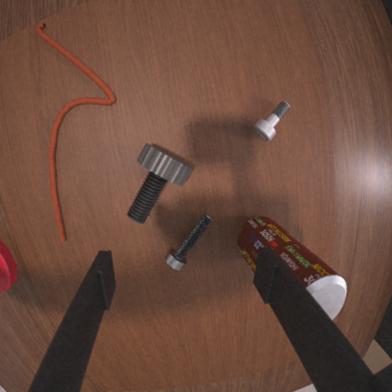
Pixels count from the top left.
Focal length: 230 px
How far does the camera sit from the bolt seen at (154, 181)? Give it in centimetres. A rough figure will do. Answer: 20
How far does the camera sit from point (212, 179)? Give it in centimetres. A rough figure will do. Answer: 24
How far does the camera sit from the can seen at (295, 259)? Give it in centimetres. A rough figure will do. Answer: 15
